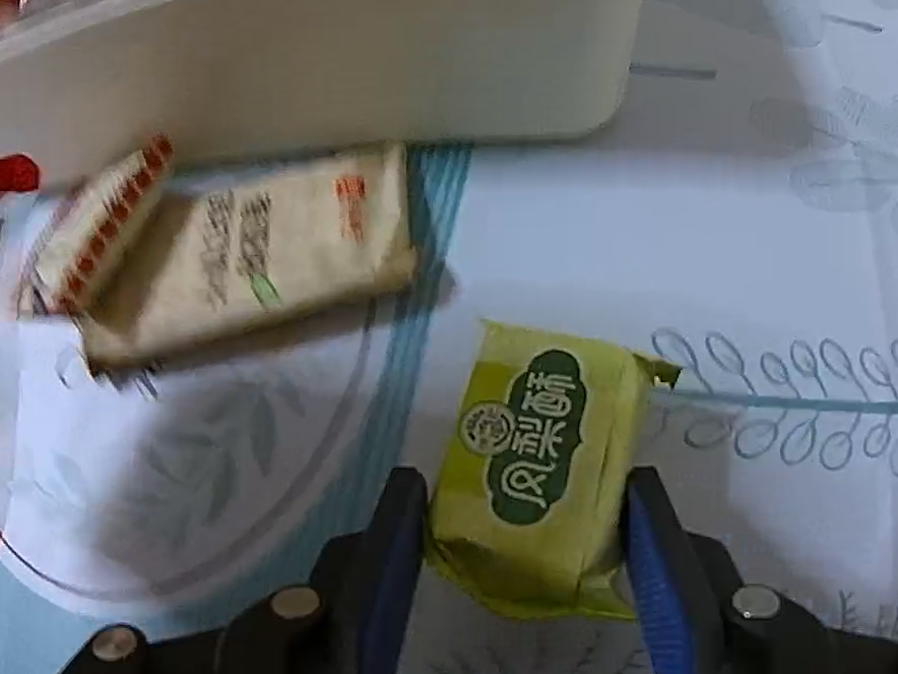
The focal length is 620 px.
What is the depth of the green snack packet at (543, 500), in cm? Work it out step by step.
Real span ≈ 5.8 cm
Edge pixels: (522, 618), (574, 335)
Span in the image = √((574 - 522)² + (618 - 335)²) = 288 px
Depth = focal length × real span / span in the image = 620 × 5.8 / 288 = 12.5 cm
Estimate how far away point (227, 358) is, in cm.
17.9
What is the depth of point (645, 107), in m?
0.214
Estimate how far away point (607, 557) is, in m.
0.107
